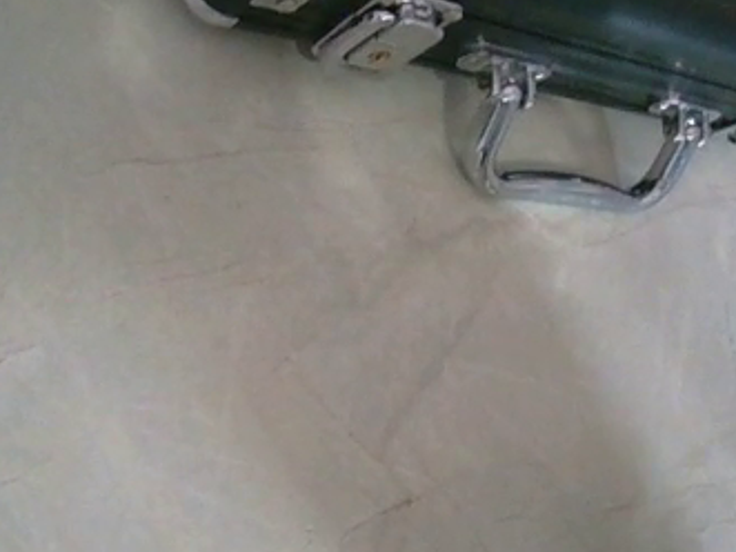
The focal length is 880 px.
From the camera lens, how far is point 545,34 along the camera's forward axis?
0.875ft

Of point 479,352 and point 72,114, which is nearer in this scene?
point 72,114

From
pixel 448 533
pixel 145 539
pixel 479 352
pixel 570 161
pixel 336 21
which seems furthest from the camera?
pixel 570 161

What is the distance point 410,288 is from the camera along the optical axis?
27.7cm

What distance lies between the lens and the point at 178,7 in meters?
0.250

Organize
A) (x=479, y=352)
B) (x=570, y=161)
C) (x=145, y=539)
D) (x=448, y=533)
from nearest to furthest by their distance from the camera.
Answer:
1. (x=145, y=539)
2. (x=448, y=533)
3. (x=479, y=352)
4. (x=570, y=161)

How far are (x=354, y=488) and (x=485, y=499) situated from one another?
5.1cm

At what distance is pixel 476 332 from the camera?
0.951 ft

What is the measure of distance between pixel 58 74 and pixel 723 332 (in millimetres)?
284

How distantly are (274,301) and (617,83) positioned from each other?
0.149 m

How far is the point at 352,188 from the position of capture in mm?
272

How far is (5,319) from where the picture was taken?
0.205m

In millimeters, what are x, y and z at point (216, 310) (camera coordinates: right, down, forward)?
(-41, 10, 237)

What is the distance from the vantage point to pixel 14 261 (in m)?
0.209

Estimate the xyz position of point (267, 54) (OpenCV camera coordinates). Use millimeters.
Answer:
(-30, -65, 264)

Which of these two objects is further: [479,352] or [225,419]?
[479,352]

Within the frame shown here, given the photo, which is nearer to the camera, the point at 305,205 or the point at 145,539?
the point at 145,539

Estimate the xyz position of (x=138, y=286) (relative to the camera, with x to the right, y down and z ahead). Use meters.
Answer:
(-0.059, 0.003, 0.225)

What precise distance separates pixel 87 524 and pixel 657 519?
8.47 inches

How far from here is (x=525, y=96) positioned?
0.922 ft

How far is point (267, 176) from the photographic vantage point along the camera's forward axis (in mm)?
255

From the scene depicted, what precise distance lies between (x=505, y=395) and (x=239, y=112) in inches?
4.95

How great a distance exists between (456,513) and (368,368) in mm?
55
